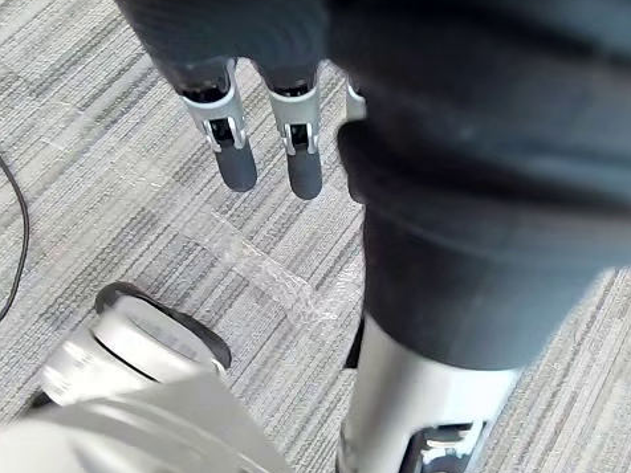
Q1. As seen in the photo, which lies farther from the camera: pixel (428,262) or pixel (630,386)?
A1. Pixel (630,386)

Q2. Pixel (499,224) or pixel (36,460): which one is farther away from the camera?
A2. Pixel (36,460)

Q3. Which one is closer up, pixel (29,444) or pixel (21,114)?
A3. Pixel (29,444)

